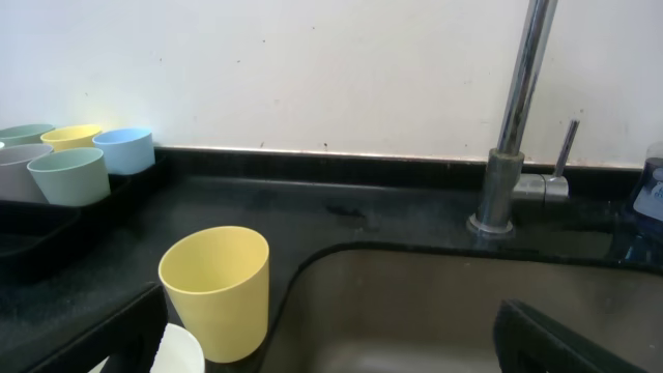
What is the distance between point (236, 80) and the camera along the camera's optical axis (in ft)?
1.622

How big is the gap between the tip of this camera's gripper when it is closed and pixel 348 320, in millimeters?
255

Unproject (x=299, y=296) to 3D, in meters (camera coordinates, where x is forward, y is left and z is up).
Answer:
(0.337, 0.030, -0.106)

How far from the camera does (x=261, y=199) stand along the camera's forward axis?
50.1 cm

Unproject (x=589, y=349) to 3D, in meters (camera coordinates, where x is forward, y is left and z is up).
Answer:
(0.069, -0.053, -0.033)

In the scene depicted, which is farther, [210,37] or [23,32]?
[23,32]

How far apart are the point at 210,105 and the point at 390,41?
0.914 ft

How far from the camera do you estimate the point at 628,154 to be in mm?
462

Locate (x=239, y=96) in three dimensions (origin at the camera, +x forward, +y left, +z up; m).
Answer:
(0.505, 0.134, 0.139)

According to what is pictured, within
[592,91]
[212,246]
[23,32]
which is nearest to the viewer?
[212,246]

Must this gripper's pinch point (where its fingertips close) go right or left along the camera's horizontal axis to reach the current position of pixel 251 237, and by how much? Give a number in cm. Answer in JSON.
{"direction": "left", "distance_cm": 6.3}

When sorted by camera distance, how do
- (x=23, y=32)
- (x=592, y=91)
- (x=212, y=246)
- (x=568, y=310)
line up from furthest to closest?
(x=23, y=32) → (x=592, y=91) → (x=568, y=310) → (x=212, y=246)

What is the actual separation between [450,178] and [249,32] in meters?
0.349

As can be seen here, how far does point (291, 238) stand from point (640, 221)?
433 millimetres

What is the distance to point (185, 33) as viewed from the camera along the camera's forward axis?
1.555 ft

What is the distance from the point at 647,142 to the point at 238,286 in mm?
552

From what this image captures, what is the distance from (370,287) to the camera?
1.172ft

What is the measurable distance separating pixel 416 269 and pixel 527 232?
0.159 metres

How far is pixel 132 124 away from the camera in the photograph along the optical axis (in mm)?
556

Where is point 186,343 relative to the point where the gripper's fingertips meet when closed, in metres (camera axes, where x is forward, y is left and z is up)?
(0.074, 0.073, -0.044)

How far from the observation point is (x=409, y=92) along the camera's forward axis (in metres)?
0.465

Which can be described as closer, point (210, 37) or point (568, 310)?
point (568, 310)

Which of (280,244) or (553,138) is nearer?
(280,244)

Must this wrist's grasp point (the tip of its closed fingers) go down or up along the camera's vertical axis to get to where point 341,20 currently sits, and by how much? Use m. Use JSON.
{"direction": "up", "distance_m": 0.254}

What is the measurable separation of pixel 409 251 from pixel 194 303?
0.779 ft

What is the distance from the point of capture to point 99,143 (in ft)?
1.523

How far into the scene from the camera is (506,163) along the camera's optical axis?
0.374 meters
